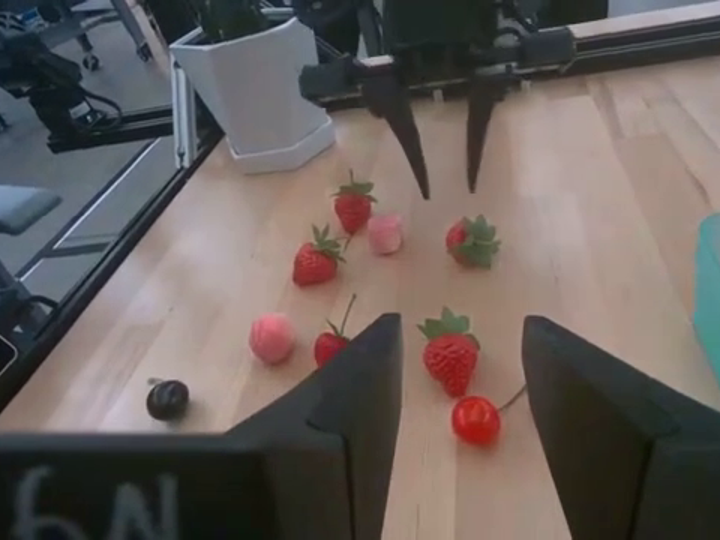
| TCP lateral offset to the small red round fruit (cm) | right: 1.9 |
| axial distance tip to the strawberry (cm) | 14.6 |
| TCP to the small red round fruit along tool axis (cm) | 11.2 |
